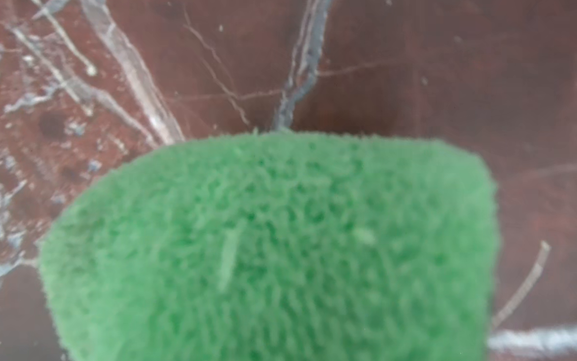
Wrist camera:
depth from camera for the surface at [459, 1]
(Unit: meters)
0.084 meters
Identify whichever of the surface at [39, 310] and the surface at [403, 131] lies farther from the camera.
the surface at [39, 310]
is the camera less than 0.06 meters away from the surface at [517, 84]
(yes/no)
no
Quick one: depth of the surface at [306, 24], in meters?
0.092 meters
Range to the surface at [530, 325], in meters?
0.109 meters
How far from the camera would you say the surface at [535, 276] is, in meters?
0.104 meters
